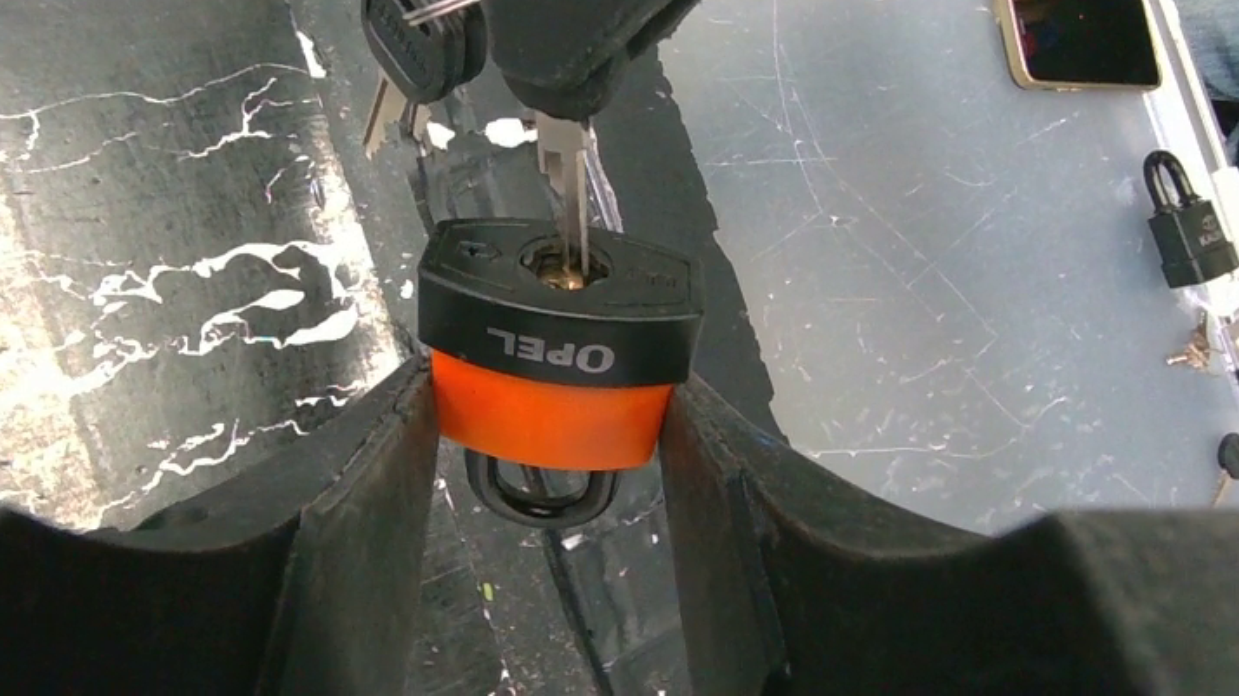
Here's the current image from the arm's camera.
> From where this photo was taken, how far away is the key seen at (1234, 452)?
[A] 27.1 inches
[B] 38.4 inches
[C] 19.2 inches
C
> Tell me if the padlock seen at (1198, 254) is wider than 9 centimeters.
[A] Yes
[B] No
B
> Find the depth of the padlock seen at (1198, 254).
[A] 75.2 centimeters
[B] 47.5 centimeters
B
